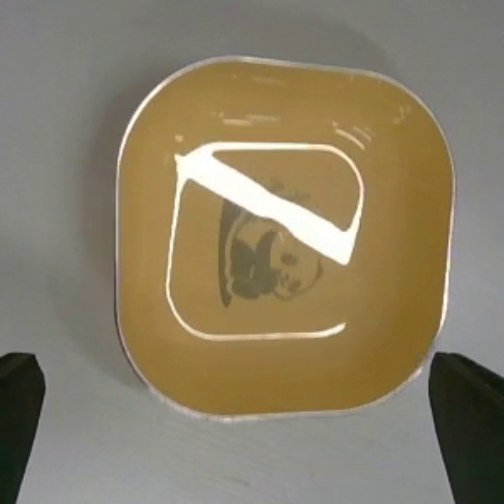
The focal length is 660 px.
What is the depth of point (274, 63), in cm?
25.4
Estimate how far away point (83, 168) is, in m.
0.267
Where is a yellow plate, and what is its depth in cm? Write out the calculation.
Position in the image: (284, 189)
Opposite edges: (284, 63), (284, 412)
Span in the image = 412 - 63 = 349 px
True span ≈ 14.2 cm
Depth = focal length · true span / span in the image = 660 · 14.2 / 349 = 26.9 cm
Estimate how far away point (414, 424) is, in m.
0.328
